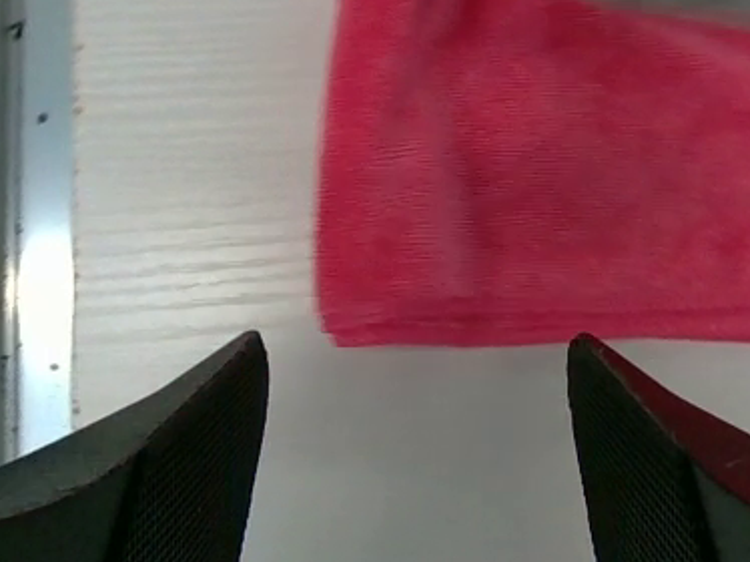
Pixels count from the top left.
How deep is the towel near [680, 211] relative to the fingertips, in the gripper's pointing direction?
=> 3.3 inches
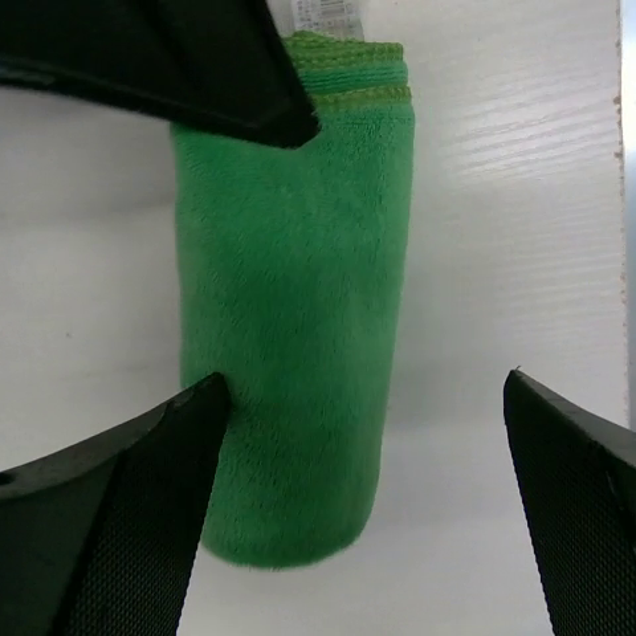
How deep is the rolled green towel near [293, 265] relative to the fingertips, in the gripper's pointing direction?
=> 1.0 inches
